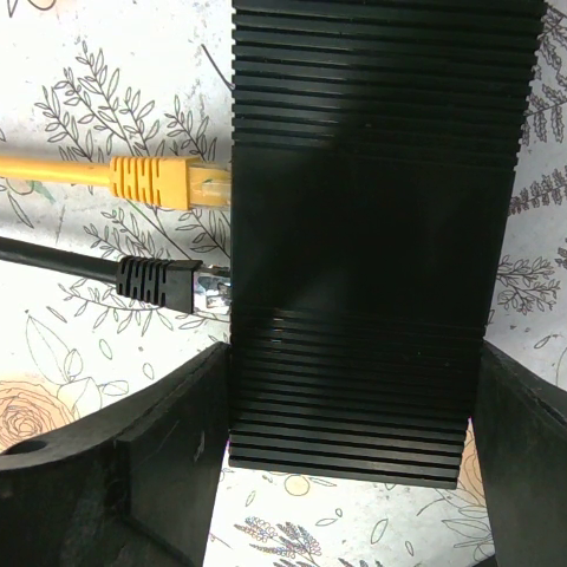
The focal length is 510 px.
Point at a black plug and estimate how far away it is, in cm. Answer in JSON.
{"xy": [161, 282], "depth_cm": 13.9}
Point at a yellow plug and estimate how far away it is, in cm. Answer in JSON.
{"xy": [167, 181], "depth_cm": 13.2}
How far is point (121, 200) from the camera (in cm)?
15.0
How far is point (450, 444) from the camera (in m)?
0.137
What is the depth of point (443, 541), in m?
0.185
